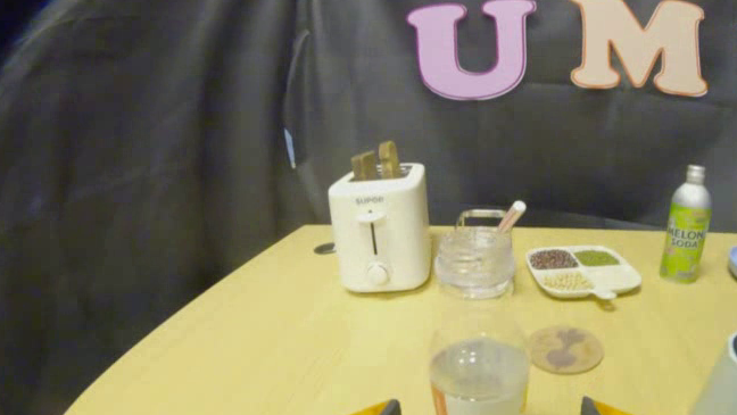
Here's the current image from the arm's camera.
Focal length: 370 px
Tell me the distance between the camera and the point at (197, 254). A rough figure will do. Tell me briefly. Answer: Its depth is about 774 millimeters.
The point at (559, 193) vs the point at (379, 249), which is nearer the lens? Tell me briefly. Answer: The point at (379, 249), it seems.
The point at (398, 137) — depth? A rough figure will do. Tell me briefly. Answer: It's about 933 millimeters away.
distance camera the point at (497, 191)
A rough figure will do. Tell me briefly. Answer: About 867 millimeters from the camera.
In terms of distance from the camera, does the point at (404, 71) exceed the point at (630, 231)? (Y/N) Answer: Y
